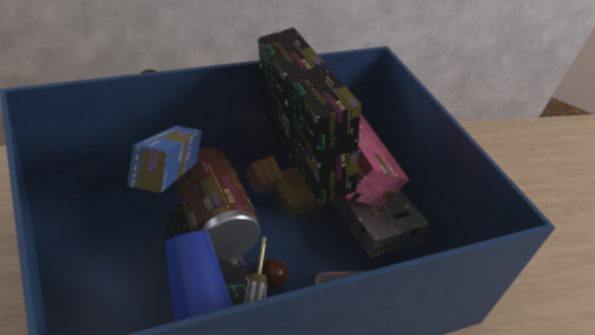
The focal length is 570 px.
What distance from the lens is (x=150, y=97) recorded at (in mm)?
820

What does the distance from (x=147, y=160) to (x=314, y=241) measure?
396mm

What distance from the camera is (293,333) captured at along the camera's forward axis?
63.6 cm

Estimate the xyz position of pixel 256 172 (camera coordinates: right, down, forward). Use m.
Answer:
(-0.064, 0.008, 0.893)

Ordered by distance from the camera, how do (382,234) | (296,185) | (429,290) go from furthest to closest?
(296,185)
(382,234)
(429,290)

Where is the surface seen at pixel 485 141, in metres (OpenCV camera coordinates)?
(0.378, -0.053, 1.193)

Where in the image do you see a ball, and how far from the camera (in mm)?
(275, 273), 809 mm

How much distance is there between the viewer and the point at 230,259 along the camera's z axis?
0.774 meters

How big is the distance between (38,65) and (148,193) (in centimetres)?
54.0

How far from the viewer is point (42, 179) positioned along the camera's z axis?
0.840m

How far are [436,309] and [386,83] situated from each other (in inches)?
15.26

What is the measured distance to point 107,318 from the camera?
0.750 metres

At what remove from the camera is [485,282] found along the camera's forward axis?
0.757 meters

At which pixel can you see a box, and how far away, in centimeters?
(311, 114), 70.4 centimeters

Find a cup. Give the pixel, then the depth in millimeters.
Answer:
[195,276], 639 millimeters

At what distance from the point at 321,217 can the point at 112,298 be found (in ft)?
1.186

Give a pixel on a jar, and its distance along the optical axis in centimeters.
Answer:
[218, 205], 72.3 centimeters

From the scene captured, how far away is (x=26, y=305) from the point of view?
511 mm

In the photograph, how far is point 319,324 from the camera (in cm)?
64.7

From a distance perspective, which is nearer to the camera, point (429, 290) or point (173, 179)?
point (173, 179)
